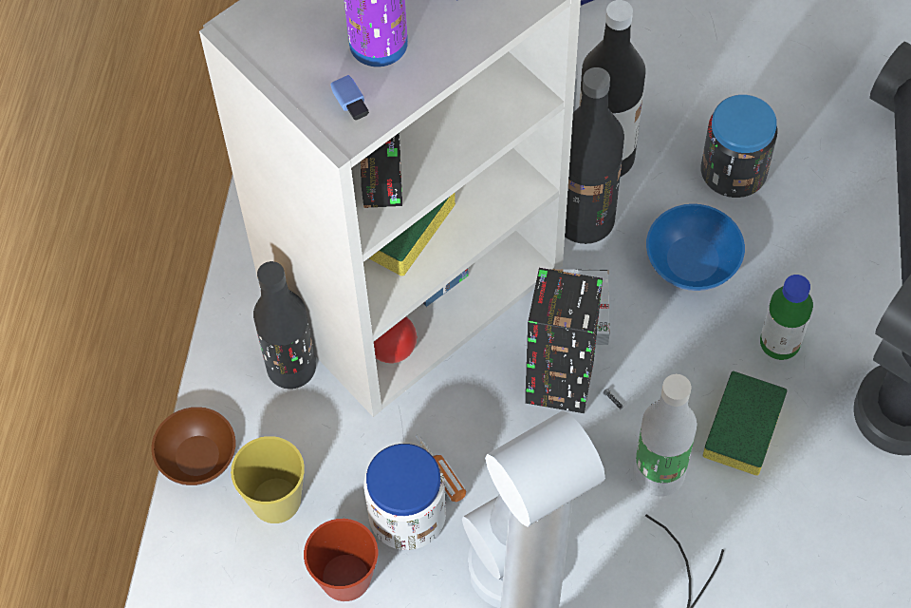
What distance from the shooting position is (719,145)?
2225mm

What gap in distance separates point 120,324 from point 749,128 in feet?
2.847

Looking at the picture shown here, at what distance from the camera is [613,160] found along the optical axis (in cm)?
212.5

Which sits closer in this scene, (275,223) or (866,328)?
(275,223)

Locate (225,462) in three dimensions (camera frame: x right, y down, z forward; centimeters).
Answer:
(-26.8, 18.4, 213.3)

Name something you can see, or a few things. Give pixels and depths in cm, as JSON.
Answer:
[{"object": "bowl", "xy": [194, 446], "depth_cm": 215.5}, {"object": "sponge", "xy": [744, 423], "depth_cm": 212.6}]

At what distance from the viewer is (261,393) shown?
219.0cm

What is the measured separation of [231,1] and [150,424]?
2.207 feet

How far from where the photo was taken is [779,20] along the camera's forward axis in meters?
2.435

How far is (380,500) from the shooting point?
6.558 ft

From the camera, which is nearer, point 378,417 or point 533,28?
point 533,28

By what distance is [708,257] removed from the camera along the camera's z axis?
226.1 centimetres

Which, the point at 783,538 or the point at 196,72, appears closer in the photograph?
the point at 783,538

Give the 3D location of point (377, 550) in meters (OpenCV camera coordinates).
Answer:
(-0.086, 0.271, 2.011)

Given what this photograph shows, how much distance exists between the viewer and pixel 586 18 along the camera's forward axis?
8.012 feet

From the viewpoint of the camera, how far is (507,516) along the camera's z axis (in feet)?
5.992

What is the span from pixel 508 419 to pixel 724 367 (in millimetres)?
269

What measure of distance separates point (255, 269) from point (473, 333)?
273 mm
